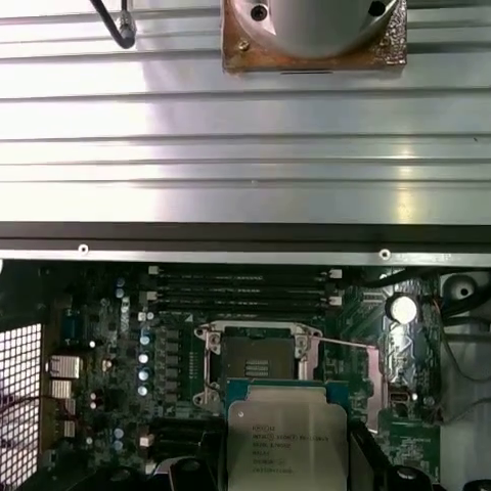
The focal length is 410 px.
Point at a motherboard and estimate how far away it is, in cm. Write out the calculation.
Location: (148, 348)
Endpoints: (48, 365), (439, 374)
Apparent span = √((439 - 48)² + (374 - 365)²) = 391 px
True span ≈ 30.5 cm
Distance = focal length × true span / apparent span = 410 × 30.5 / 391 = 32.0 cm
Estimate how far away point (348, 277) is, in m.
0.309
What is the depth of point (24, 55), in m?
0.381
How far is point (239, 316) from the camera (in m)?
0.328
